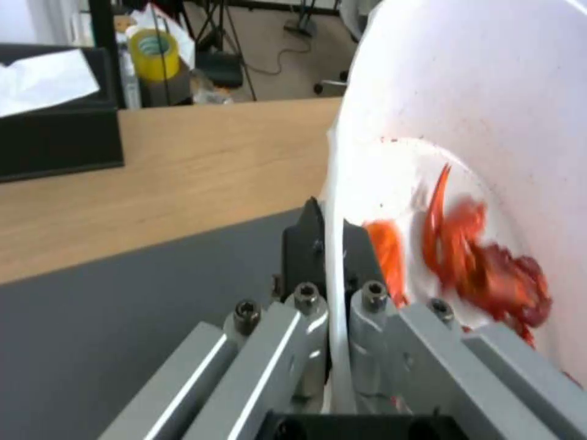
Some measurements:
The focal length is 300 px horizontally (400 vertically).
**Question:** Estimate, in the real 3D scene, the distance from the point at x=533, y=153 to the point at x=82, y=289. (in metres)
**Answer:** 0.5

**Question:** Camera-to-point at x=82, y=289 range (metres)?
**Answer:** 0.4

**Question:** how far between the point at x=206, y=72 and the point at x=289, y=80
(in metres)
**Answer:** 0.7

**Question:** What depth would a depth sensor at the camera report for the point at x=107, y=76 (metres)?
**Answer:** 0.5

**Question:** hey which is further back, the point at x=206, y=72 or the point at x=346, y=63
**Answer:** point at x=346, y=63

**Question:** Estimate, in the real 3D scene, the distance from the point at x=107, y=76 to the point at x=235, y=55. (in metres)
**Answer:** 1.8

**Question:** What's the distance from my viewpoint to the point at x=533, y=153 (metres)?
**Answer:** 0.2

